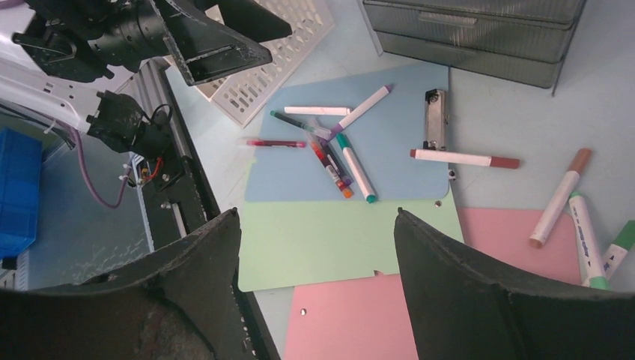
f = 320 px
Operator: Which way, right or left, is the wrong direction to pan the camera to centre the metal clip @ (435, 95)?
Robot: left
Operator: With the picture turned half a revolution, where would the metal clip lie relative to the gripper, left or right?
Robot: left
